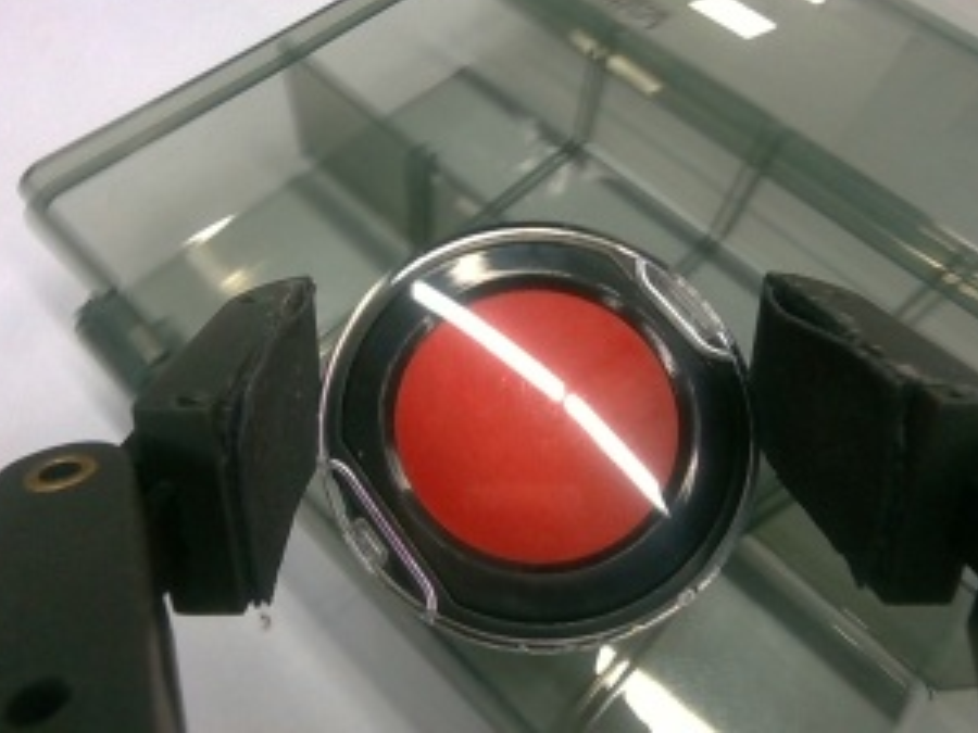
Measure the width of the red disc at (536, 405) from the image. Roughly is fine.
3 centimeters

